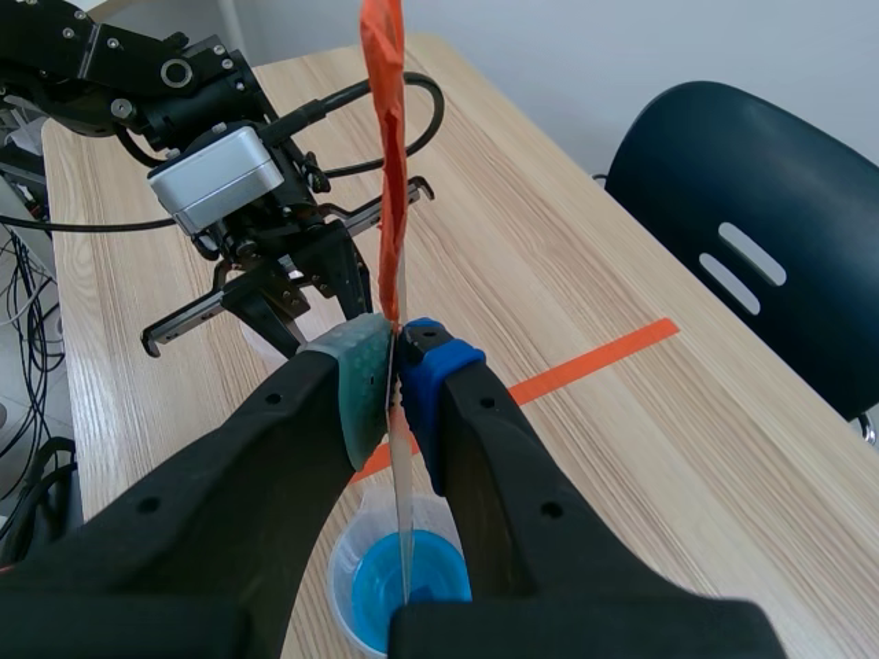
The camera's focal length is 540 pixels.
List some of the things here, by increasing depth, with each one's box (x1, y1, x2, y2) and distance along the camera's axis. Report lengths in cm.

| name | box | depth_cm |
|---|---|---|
| clear plastic cup | [327, 489, 470, 658] | 35.6 |
| blue cup | [352, 530, 471, 654] | 35.7 |
| orange tape | [352, 319, 680, 483] | 52.2 |
| dark blue chair | [606, 82, 879, 420] | 63.4 |

